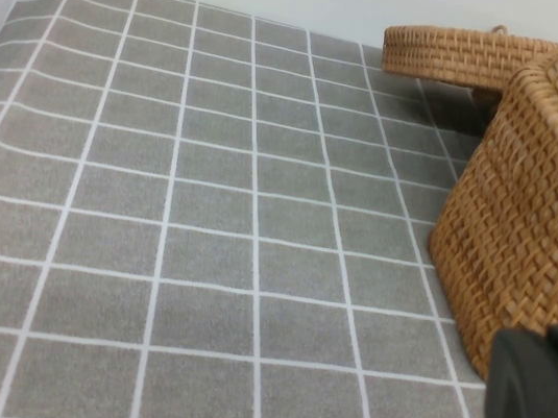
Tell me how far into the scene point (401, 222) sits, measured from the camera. About 19.5 inches.
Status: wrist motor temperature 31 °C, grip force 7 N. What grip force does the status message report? The reported grip force is 7 N.
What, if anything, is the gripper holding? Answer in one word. Nothing
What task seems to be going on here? It isn't clear from this photo, but it may involve the woven items at the right.
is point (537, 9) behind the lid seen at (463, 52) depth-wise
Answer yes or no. Yes.
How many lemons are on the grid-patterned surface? There are no lemons on the surface.
